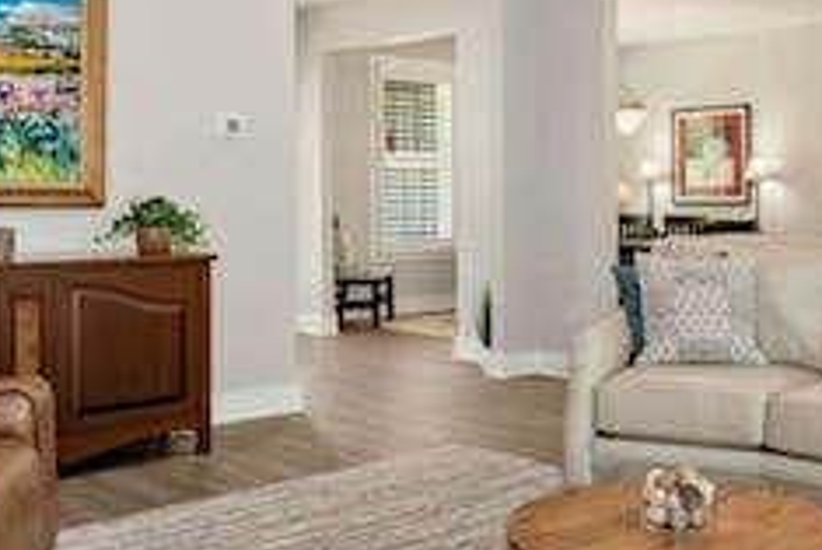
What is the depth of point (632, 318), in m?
4.363
